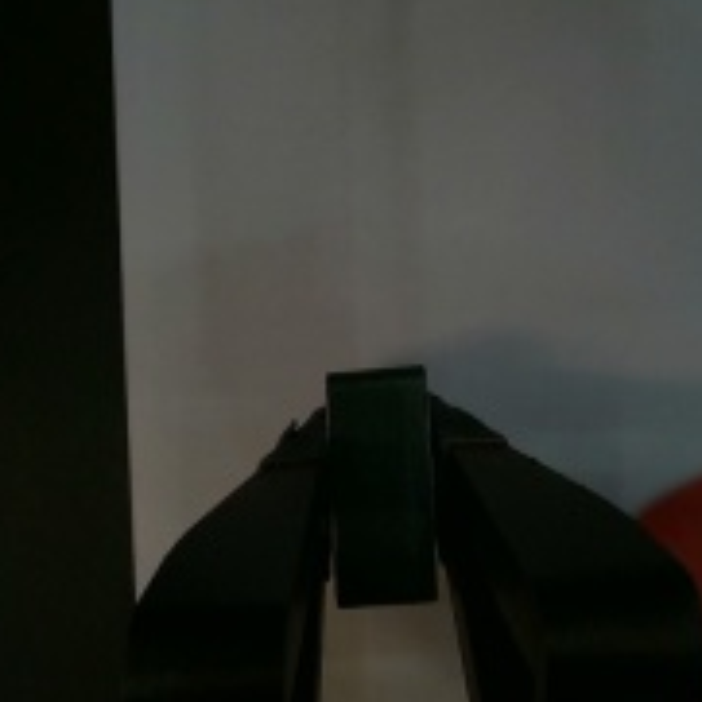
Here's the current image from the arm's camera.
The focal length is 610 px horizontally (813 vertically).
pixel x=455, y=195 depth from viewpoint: 17 centimetres
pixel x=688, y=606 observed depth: 7 centimetres
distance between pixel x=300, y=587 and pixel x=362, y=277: 10 centimetres
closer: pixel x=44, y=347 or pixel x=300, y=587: pixel x=300, y=587
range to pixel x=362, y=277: 17 centimetres
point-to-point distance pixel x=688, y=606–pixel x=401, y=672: 11 centimetres
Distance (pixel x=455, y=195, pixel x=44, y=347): 14 centimetres
